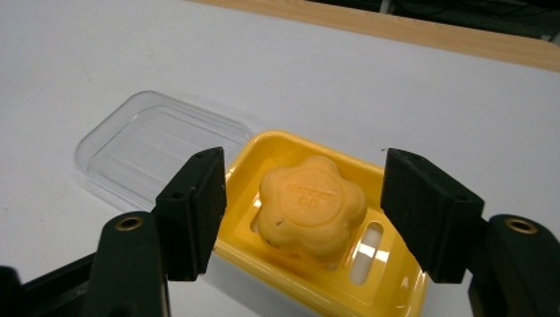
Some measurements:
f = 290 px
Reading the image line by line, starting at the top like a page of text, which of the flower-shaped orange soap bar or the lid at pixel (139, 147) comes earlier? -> the lid
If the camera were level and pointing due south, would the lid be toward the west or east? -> east
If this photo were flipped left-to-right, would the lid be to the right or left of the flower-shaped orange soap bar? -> right
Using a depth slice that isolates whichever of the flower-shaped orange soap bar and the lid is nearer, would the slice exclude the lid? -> yes
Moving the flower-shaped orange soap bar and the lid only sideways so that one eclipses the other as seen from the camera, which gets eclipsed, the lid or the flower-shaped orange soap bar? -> the lid
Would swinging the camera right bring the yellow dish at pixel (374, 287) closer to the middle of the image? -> yes
